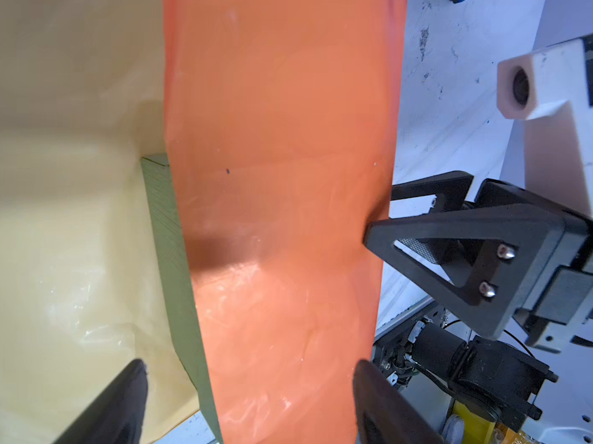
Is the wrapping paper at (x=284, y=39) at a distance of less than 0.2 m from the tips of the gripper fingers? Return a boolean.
true
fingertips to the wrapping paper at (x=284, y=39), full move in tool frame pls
right: 0.011 m, then up: 0.095 m, then forward: 0.055 m
